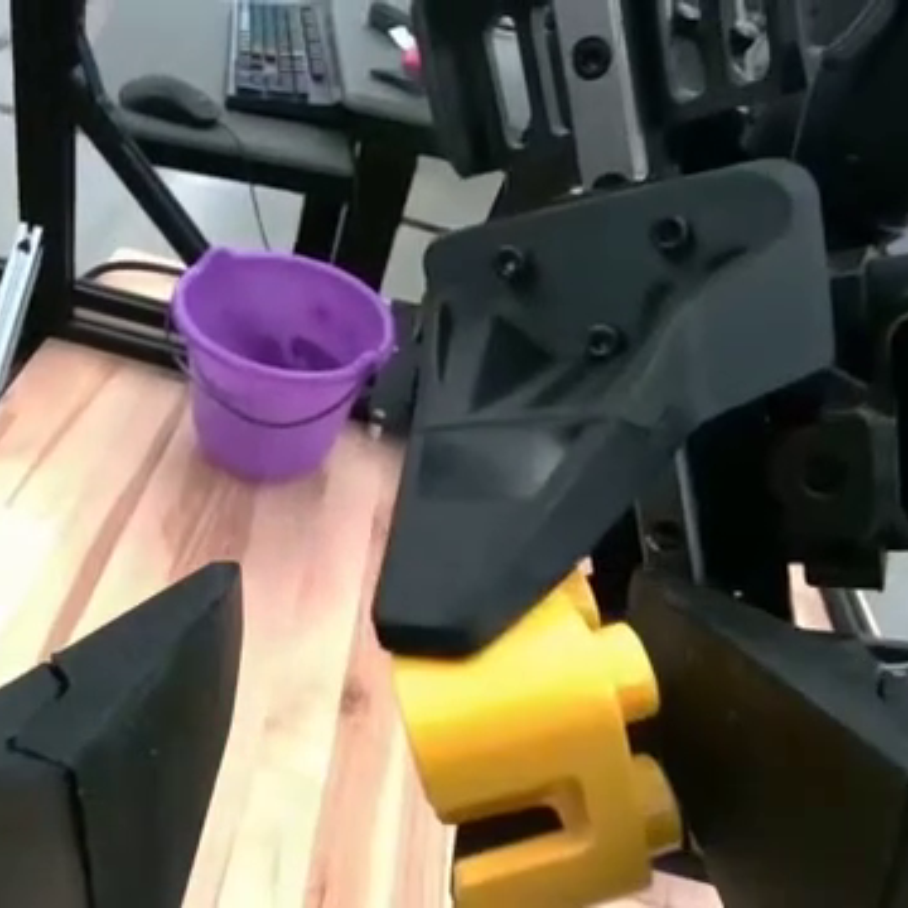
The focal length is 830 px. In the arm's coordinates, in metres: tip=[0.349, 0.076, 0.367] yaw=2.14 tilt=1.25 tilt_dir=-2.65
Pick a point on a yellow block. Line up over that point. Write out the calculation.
Yellow block: at (520, 710)
Spot straight below the gripper: (443, 599)
Offset right in the image ≈ 0.001 m
Offset up in the image ≈ -0.028 m
Image right, in the arm's axes = (cos(yaw), sin(yaw)) = (cos(2.14), sin(2.14)) = (-0.539, 0.842)
Image up, in the arm's axes = (-sin(yaw), cos(yaw)) = (-0.842, -0.539)
Move = offset right × image right + offset up × image up = 0.001 × (-0.539, 0.842) + (-0.028) × (-0.842, -0.539) = (0.023, 0.016) m
New position = tip + move = (0.349, 0.076) + (0.023, 0.016) = (0.372, 0.092) m
Distance to move = √(0.023² + 0.016²) = 0.028 m
Lined up before moving (within 0.02 m)? 0.028 ≥ 0.02, so no
